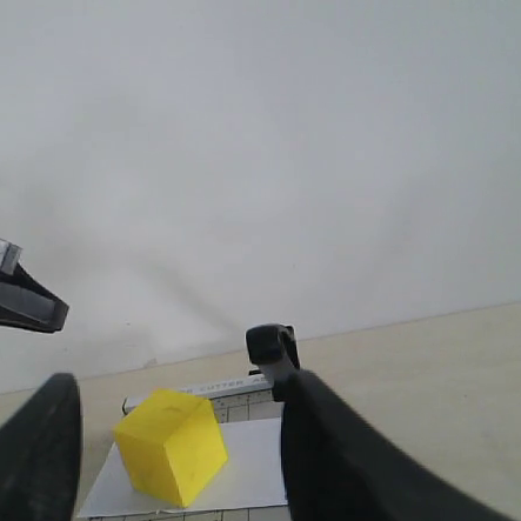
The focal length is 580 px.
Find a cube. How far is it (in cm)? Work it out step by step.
Position in the image: (171, 446)
Endpoints: (152, 393), (192, 501)
Size in the image = √((192 - 152)² + (501 - 393)²) = 115 px
Actual size ≈ 9.3 cm
Depth = focal length × actual size / size in the image = 580 × 9.3 / 115 = 46.9 cm
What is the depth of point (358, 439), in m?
0.09
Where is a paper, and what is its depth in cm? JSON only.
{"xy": [249, 481], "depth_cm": 46.8}
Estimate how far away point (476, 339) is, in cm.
63.1
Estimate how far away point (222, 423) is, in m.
0.55
